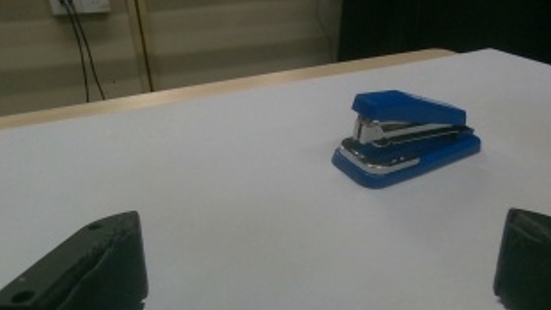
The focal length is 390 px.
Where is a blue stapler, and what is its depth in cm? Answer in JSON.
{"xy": [413, 135], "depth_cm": 30.7}
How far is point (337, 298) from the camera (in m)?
0.204
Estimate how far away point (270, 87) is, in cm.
45.8
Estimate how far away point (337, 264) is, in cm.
22.4
